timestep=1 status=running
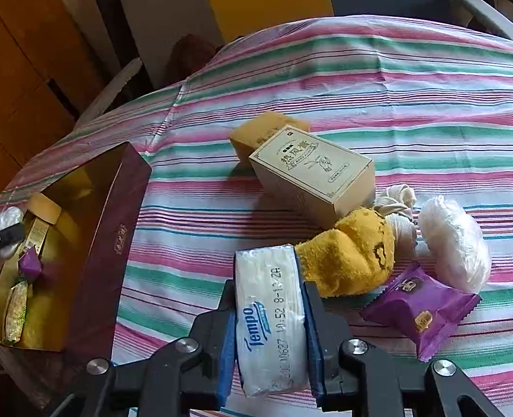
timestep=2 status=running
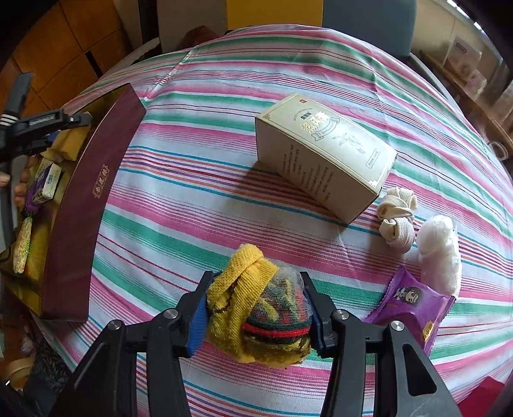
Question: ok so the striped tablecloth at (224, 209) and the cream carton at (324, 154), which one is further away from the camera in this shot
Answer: the striped tablecloth

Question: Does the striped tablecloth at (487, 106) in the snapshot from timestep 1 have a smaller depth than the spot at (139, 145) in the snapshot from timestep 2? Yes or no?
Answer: no

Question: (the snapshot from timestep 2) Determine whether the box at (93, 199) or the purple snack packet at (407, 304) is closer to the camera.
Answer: the purple snack packet

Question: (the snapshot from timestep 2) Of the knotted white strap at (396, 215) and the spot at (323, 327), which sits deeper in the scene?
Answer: the knotted white strap at (396, 215)

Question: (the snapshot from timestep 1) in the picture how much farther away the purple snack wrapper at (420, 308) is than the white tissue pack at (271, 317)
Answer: approx. 5.2 cm

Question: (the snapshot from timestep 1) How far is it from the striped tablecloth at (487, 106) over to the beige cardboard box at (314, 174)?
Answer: approx. 24.5 cm

